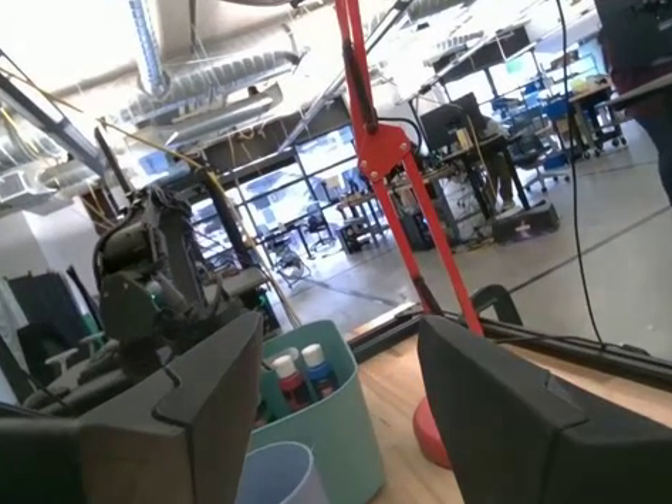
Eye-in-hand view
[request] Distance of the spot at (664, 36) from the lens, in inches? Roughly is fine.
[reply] The camera is 88 in from the spot at (664, 36).
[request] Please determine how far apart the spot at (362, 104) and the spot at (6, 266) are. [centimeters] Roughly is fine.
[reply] Roughly 569 cm in a straight line.
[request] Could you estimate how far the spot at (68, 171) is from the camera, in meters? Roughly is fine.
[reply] Around 4.69 m.
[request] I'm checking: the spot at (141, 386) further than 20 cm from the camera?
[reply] no
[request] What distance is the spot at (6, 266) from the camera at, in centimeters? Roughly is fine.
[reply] It's 479 cm away.
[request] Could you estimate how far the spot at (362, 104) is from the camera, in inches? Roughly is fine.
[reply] Close to 17 in.
